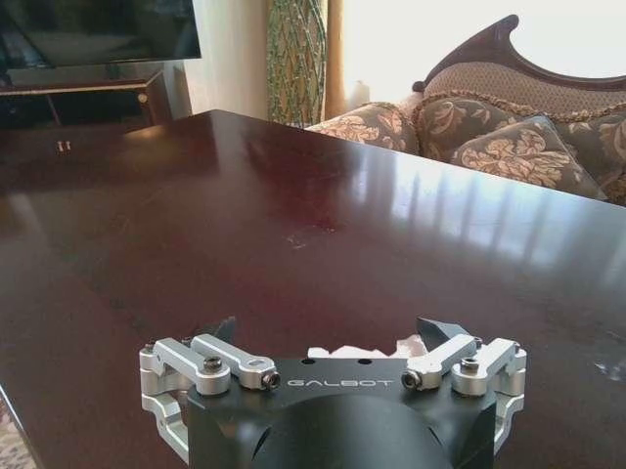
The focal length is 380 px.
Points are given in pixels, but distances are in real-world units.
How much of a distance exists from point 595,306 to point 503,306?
0.059 m

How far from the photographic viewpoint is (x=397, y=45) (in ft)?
7.432

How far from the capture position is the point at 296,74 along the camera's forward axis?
195.1 cm

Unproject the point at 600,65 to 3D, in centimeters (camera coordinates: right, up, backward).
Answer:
(100.3, 59.1, -131.1)

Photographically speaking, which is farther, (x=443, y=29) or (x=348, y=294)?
(x=443, y=29)

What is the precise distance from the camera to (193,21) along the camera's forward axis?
1.988m

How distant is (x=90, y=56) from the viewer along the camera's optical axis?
192.4 cm

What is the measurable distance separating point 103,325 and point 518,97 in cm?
151.3

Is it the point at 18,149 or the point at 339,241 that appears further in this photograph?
the point at 18,149

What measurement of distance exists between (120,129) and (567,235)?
7.125 ft

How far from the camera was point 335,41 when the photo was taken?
7.904 ft

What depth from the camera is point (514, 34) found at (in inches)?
55.23

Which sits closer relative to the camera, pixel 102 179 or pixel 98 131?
pixel 102 179

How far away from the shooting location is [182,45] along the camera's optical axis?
2.033 m

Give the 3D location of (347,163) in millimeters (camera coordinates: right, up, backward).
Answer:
(47, 89, -467)

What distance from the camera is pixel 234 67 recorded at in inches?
101.17

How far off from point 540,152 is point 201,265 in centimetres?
116.5
